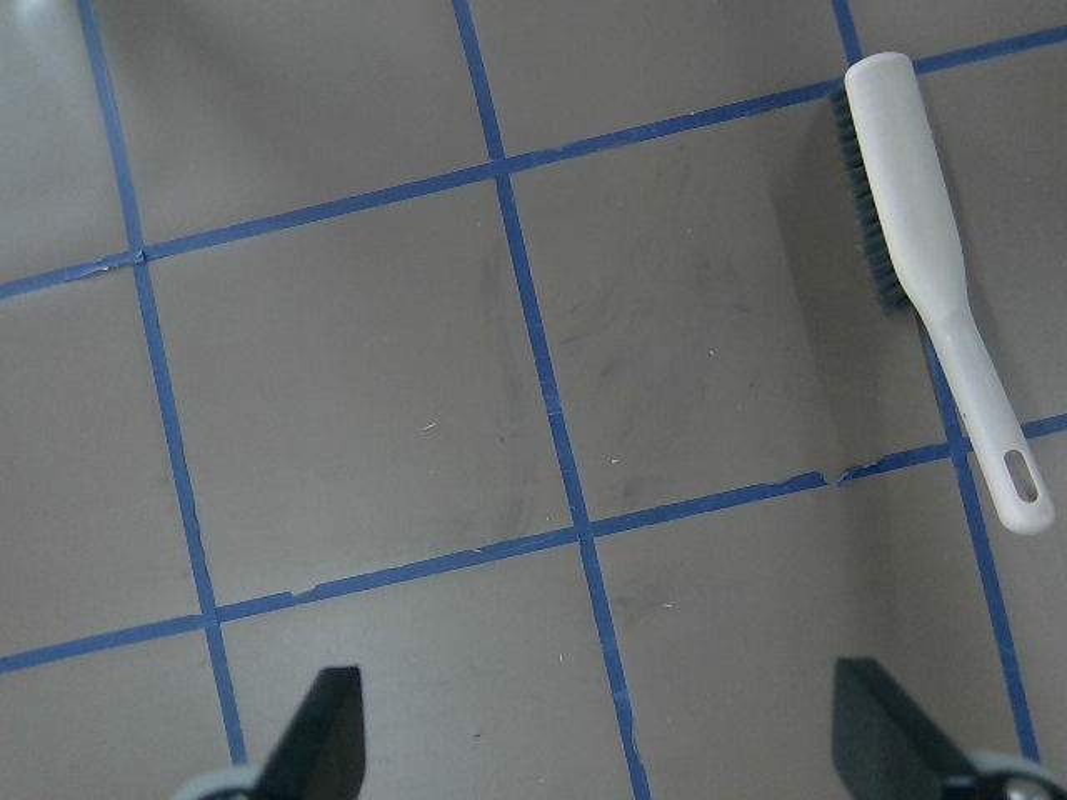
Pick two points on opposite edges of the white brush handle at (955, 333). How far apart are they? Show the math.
Real span ≈ 27.1 cm
Edge pixels: (868, 59), (1019, 532)
Span in the image = √((1019 − 868)² + (532 − 59)²) = 497 px
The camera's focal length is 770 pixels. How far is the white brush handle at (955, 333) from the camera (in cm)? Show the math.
Depth = focal length × real span / span in the image = 770 × 27.1 / 497 = 42.0 cm
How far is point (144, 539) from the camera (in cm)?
49.7
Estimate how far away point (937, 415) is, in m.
0.480
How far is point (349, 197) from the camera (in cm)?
49.8
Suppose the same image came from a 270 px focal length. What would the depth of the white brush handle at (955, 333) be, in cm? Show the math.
Depth = focal length × real span / span in the image = 270 × 27.1 / 497 = 14.7 cm
